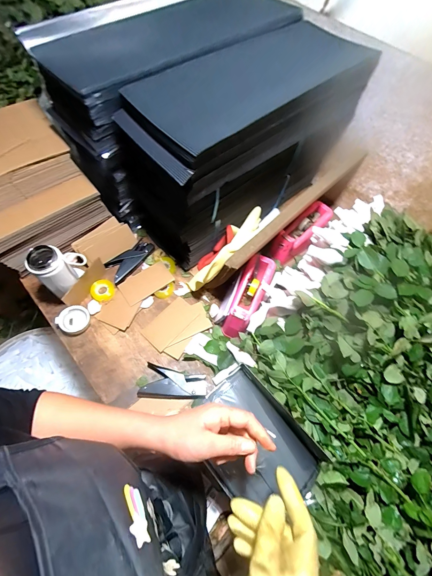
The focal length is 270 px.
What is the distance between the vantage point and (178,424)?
342 millimetres

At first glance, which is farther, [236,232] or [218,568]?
[236,232]

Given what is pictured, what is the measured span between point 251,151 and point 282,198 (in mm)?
352

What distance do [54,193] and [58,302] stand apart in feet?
0.946

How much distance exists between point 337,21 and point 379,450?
93.0cm

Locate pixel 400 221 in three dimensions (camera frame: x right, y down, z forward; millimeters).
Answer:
(454, -163, 669)

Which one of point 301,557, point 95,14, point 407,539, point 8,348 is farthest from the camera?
point 8,348

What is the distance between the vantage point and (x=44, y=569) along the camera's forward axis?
0.184 meters

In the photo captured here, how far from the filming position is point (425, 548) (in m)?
0.466

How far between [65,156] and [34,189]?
0.373 feet

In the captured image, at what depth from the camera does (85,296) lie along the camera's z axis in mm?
730

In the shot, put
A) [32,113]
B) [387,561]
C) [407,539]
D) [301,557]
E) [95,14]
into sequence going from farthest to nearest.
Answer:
[32,113]
[95,14]
[407,539]
[387,561]
[301,557]

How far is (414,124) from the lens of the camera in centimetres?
64.3

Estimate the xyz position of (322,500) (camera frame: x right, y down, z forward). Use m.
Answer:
(0.176, 0.350, 0.450)

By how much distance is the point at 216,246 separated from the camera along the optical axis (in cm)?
75.2

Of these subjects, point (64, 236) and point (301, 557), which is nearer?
point (301, 557)

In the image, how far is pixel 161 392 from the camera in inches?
24.18

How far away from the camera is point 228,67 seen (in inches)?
21.39

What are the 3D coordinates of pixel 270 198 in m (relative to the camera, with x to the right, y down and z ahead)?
(0.165, -0.269, 0.816)

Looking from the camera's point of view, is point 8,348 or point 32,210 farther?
point 8,348

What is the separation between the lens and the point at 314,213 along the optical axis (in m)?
0.766

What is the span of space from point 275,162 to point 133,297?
1.607ft

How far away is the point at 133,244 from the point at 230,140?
441 mm
